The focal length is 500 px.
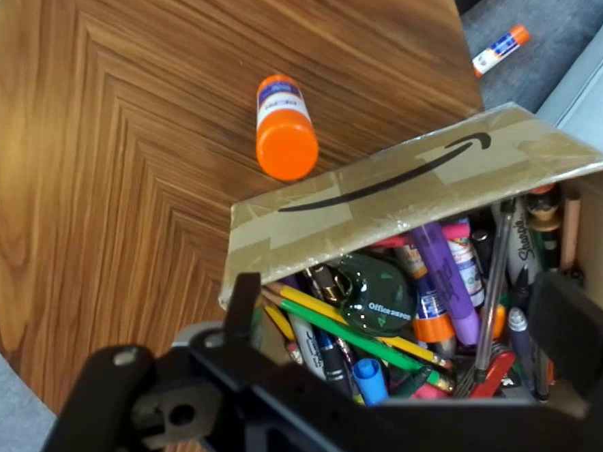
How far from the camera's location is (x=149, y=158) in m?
0.317

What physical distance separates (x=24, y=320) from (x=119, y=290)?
2.95 inches

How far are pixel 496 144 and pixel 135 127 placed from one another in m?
0.211

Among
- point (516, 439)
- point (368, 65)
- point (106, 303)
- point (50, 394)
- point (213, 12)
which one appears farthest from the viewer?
point (50, 394)

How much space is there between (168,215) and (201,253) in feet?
0.121

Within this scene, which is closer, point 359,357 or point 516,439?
point 516,439

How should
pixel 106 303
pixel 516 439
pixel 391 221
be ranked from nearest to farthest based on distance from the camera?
pixel 516 439
pixel 391 221
pixel 106 303

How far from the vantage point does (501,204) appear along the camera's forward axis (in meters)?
0.291

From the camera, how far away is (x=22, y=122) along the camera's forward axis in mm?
301

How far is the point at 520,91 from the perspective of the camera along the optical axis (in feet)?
2.606

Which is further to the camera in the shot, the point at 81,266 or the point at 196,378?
the point at 81,266

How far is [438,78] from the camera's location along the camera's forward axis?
1.012 ft

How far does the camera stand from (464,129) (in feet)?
1.015

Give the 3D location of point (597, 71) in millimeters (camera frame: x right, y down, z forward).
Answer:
(405, -211, 688)

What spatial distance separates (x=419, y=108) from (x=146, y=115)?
6.65 inches

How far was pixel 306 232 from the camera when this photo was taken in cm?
26.1

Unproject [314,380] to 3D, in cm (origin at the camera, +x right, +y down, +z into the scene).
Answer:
(0.2, 2.9, 9.3)

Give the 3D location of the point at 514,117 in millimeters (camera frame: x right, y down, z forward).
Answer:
(126, -64, 297)

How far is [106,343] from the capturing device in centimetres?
38.3

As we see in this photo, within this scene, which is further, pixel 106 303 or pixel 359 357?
pixel 106 303

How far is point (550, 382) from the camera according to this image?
0.365m

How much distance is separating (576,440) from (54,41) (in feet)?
1.001

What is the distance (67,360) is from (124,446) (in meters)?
0.343
